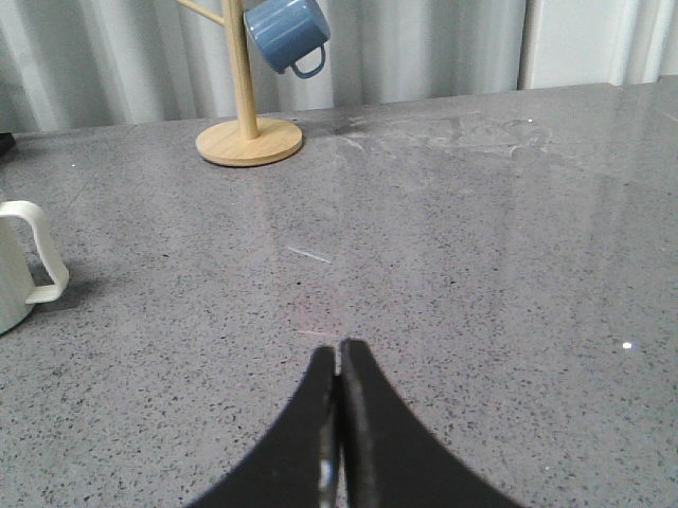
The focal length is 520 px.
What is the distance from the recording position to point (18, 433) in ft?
0.950

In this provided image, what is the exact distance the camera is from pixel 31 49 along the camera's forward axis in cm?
67.7

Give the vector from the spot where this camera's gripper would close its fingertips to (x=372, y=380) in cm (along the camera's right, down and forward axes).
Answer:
(0.4, -0.7, -2.2)

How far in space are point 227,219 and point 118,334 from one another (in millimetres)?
160

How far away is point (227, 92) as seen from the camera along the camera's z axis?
725 mm

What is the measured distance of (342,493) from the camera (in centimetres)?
9.1

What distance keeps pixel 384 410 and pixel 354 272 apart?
31.4 centimetres

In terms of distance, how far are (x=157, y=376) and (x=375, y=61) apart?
0.562 metres

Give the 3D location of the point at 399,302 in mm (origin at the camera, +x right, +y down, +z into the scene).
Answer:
(45, 42, 365)

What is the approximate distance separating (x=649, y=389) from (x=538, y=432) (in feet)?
0.238

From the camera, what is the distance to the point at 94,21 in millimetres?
675

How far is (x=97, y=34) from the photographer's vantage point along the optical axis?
2.242 ft

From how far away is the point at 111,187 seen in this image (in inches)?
21.93

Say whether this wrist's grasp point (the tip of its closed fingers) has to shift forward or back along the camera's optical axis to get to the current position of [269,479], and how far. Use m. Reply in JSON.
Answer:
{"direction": "back", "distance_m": 0.050}

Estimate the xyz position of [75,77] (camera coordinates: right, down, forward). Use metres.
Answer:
(-0.353, -0.223, 0.715)

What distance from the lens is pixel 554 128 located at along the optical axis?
0.621 meters

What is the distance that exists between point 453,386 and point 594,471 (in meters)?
0.078

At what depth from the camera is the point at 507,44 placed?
0.723 metres

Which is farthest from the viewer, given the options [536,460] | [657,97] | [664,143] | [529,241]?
[657,97]

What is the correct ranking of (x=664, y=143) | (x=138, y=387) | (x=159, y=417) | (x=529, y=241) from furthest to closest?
(x=664, y=143) → (x=529, y=241) → (x=138, y=387) → (x=159, y=417)

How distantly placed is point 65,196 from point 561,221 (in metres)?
0.484

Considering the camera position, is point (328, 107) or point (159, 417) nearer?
point (159, 417)

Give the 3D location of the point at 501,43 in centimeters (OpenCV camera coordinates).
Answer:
(22.9, -27.3, 72.4)

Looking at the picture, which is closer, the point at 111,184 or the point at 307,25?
the point at 307,25

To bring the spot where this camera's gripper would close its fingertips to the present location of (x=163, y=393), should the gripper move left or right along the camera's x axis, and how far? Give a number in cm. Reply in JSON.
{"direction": "left", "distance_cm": 10.4}

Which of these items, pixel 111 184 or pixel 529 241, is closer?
pixel 529 241

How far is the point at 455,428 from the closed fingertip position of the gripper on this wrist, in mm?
181
